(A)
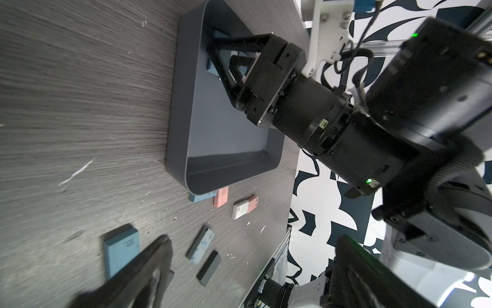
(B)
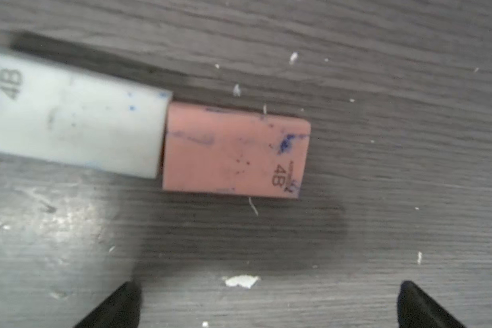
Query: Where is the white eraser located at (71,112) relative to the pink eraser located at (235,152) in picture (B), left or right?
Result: left
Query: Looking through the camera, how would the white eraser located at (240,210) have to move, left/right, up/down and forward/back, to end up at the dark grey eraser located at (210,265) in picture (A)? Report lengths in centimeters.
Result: left: 4.5 cm, down: 7.0 cm, back: 5.2 cm
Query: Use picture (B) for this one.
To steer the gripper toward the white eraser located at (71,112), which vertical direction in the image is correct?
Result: up
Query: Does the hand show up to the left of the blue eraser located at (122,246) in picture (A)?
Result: nope
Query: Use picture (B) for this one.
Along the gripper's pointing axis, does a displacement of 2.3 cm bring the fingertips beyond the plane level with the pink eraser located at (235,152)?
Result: yep
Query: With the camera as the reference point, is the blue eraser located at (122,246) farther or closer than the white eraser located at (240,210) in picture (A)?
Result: closer
